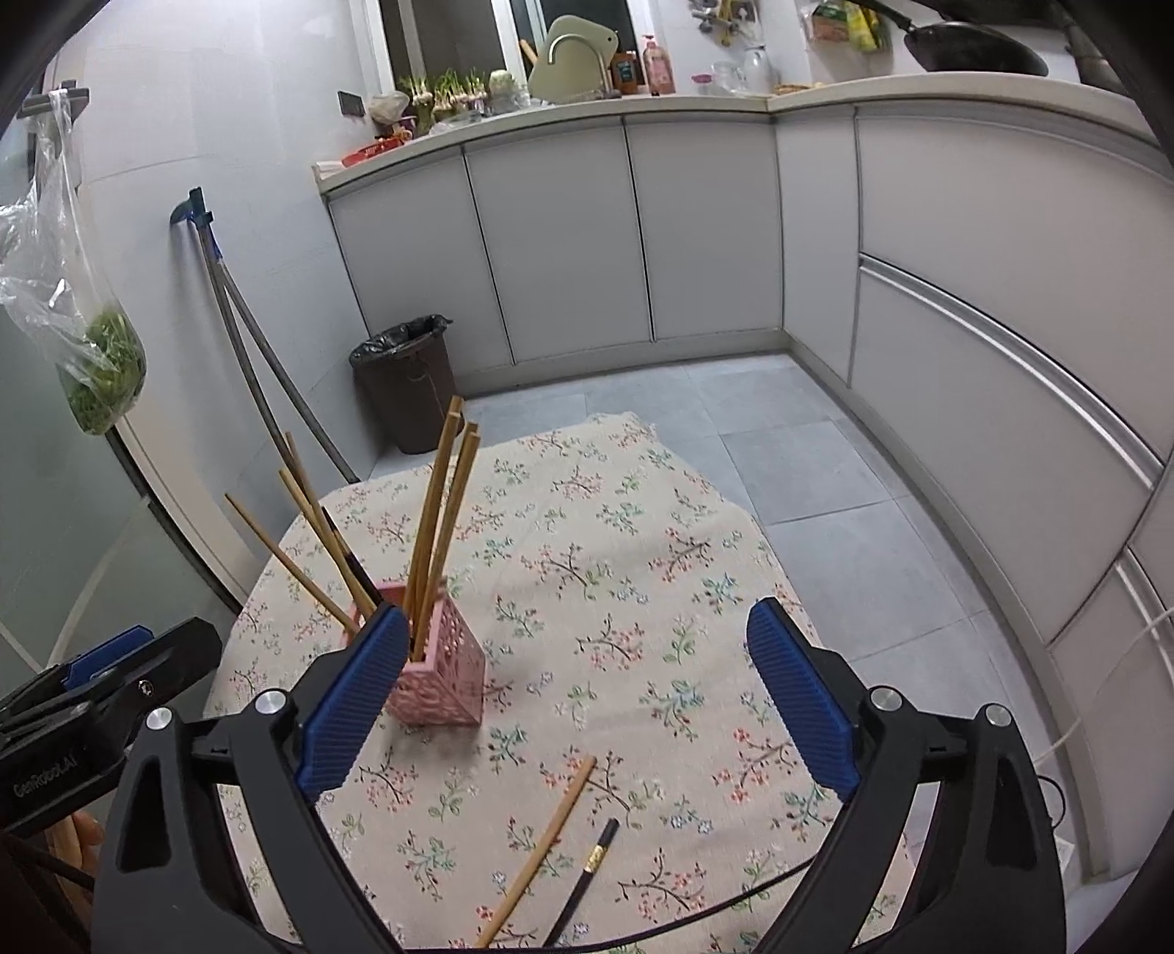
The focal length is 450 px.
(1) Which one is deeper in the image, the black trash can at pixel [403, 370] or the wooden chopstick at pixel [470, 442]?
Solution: black trash can
